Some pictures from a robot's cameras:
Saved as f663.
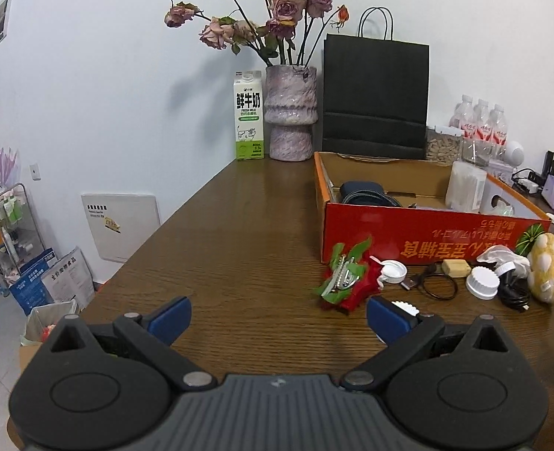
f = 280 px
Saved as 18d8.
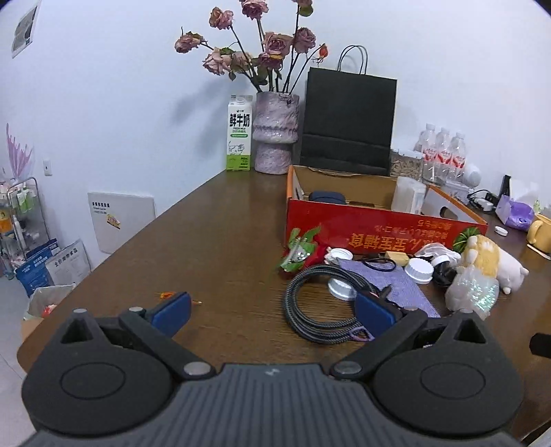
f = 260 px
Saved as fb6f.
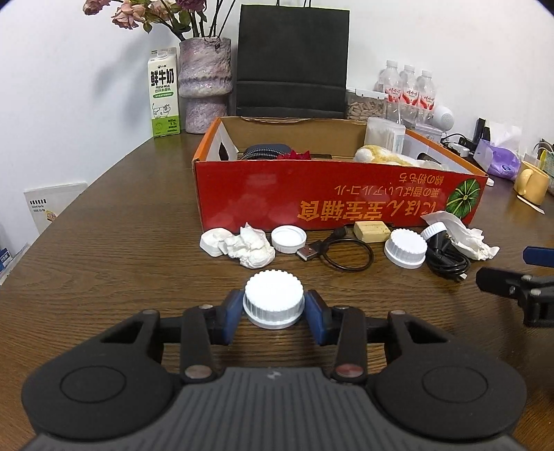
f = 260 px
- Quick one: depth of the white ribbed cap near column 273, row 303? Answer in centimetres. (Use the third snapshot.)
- 15.3cm
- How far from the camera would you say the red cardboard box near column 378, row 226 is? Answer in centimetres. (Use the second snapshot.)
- 32.6cm
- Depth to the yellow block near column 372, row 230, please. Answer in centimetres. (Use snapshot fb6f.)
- 23.3cm
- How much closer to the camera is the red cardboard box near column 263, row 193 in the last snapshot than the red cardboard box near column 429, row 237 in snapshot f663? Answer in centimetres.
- 4.9cm
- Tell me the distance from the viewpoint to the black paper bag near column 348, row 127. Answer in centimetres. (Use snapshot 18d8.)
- 66.6cm
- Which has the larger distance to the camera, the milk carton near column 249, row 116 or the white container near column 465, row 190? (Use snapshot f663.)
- The milk carton
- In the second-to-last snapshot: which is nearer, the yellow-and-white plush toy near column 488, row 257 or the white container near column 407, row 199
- The yellow-and-white plush toy
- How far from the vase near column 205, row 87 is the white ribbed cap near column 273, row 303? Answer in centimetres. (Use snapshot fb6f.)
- 54.8cm
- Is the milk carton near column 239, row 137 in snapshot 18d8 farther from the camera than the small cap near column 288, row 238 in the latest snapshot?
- Yes
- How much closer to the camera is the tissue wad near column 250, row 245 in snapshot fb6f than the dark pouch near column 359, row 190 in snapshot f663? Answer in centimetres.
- 16.6cm
